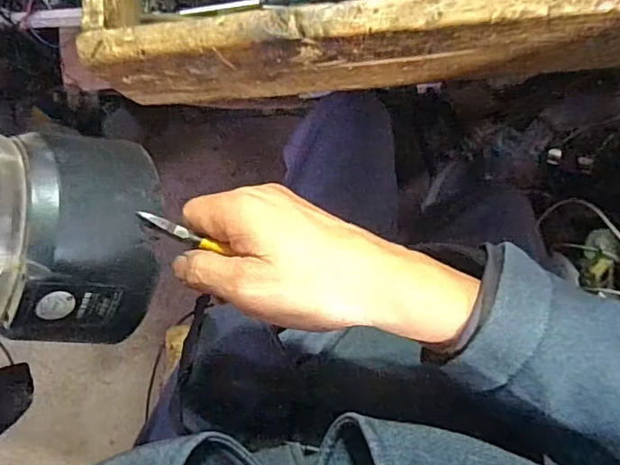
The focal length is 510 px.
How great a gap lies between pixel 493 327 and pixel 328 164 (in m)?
0.823

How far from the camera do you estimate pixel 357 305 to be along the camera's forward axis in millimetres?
260

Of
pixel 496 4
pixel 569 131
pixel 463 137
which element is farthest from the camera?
pixel 463 137

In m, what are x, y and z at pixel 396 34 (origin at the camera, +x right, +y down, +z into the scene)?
(0.049, -0.116, 0.302)

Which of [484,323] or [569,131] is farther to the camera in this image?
[569,131]

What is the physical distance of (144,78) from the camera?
0.333 metres

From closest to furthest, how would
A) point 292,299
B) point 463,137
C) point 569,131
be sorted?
point 292,299 < point 569,131 < point 463,137

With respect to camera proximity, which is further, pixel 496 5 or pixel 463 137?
pixel 463 137

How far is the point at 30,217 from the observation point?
0.246 meters

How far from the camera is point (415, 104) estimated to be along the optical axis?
3.254 ft

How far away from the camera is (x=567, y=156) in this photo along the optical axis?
85.8 centimetres

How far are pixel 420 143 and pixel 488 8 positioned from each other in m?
0.723

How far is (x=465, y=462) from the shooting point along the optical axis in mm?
224

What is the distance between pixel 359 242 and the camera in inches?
10.62

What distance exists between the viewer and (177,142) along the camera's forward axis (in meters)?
1.007

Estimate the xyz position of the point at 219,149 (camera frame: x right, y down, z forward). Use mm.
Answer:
(-188, -172, 1023)

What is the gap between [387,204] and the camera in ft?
3.463

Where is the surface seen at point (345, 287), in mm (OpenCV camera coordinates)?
(15, 26, 261)

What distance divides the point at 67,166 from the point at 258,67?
0.470ft

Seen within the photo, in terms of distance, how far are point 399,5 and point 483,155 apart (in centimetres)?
70.1

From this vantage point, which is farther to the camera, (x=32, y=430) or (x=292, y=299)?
(x=32, y=430)

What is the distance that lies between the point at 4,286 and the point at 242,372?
8.74 inches

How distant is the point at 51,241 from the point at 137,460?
0.114 meters
